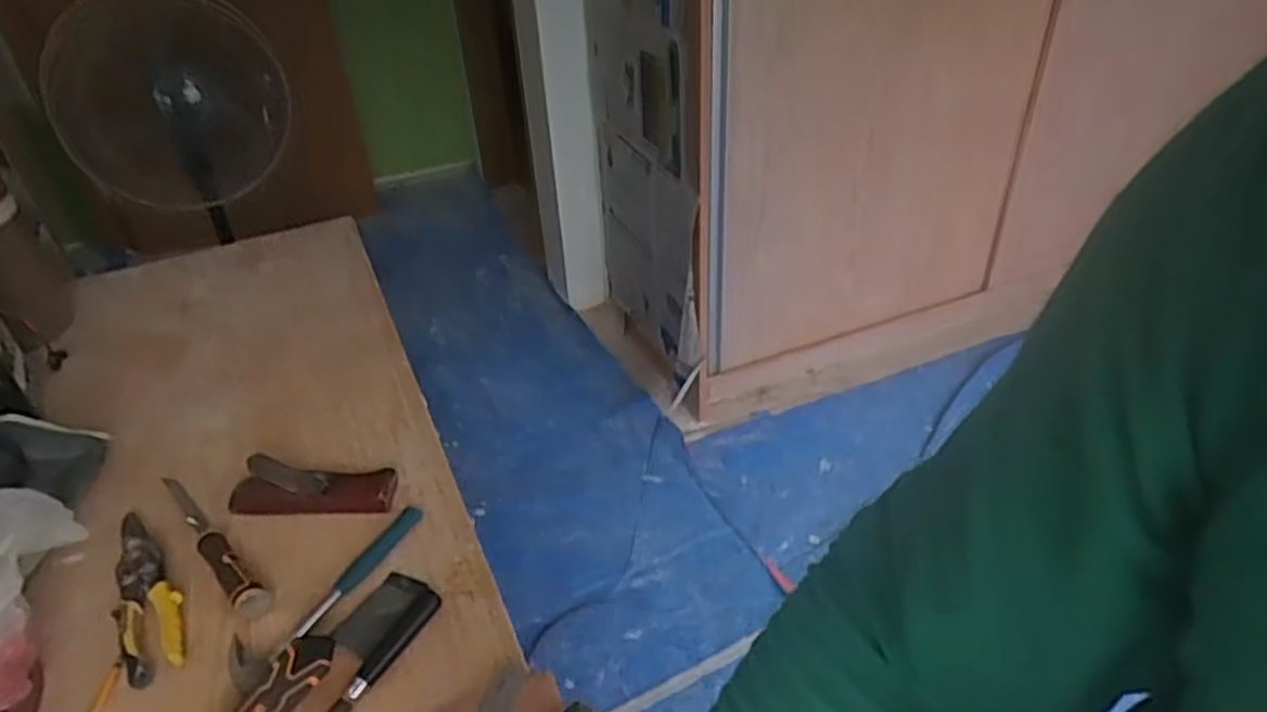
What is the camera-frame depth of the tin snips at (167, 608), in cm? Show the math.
Edge pixels: (133, 511), (141, 689)
Actual size across the line of sight ≈ 19.1 cm
Size in the image = √((141 − 133)² + (689 − 511)²) = 178 px
Focal length ≈ 820 px
Depth = focal length × actual size / size in the image = 820 × 19.1 / 178 = 88.0 cm
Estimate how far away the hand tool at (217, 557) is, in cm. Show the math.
Edge pixels: (162, 479), (266, 613)
Actual size across the line of sight ≈ 19.2 cm
Size in the image = √((266 − 162)² + (613 − 479)²) = 170 px
Depth = focal length × actual size / size in the image = 820 × 19.2 / 170 = 92.6 cm
